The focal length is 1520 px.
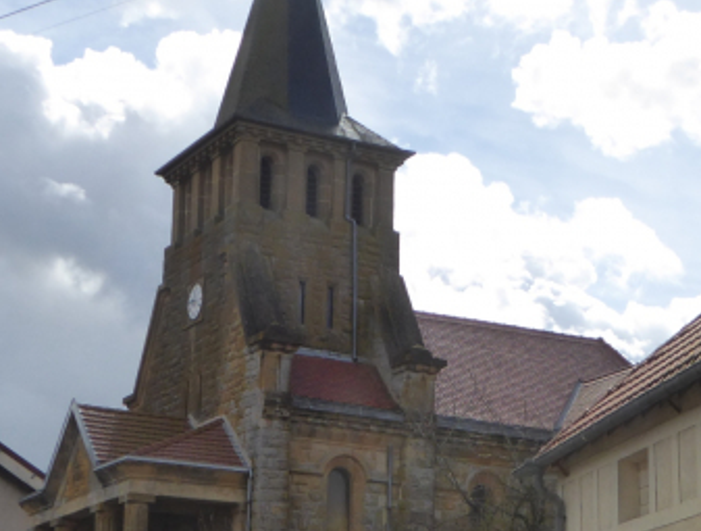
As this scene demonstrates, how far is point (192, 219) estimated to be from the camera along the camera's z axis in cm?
4456

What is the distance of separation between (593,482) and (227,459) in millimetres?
20955

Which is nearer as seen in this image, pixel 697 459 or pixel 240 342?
pixel 697 459

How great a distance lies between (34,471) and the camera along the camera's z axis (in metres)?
55.0

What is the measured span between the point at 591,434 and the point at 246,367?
75.5 ft

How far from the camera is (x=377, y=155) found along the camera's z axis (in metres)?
44.7

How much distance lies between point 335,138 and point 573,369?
33.5 feet

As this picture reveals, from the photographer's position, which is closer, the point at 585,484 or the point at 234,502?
the point at 585,484

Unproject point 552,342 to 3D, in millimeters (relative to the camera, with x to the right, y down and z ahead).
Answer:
(6307, 2411, 47484)

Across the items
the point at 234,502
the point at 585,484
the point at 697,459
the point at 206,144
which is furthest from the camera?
the point at 206,144

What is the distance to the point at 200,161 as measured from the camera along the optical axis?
44308 millimetres

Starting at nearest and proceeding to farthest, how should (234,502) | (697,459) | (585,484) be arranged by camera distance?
(697,459) < (585,484) < (234,502)

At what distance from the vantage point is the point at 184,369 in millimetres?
42742

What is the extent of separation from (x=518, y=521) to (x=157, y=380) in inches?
581

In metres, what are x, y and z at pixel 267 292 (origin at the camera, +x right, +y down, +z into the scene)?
(-2.23, 0.73, 40.75)

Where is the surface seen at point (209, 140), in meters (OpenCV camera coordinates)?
(-4.05, -3.56, 43.73)

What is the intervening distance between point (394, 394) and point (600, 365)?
376 inches

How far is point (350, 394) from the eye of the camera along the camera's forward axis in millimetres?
39800

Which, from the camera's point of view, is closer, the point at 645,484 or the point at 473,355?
the point at 645,484

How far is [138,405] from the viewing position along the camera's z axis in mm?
45540

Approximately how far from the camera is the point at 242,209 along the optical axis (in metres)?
41.9

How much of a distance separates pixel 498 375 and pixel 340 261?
5.87 meters

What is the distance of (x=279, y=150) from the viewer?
43.2m
